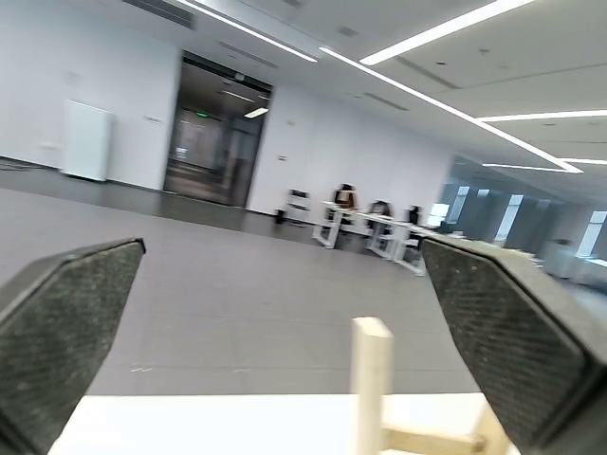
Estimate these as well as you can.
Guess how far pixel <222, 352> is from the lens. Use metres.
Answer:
1.469m
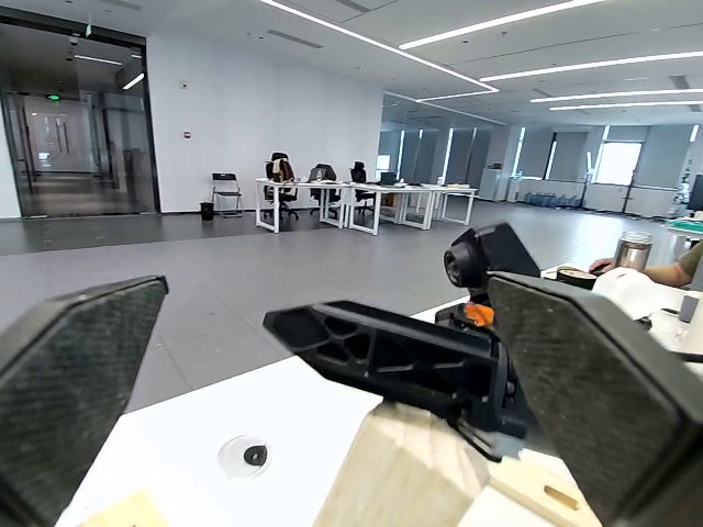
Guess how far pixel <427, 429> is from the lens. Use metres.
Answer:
0.126m
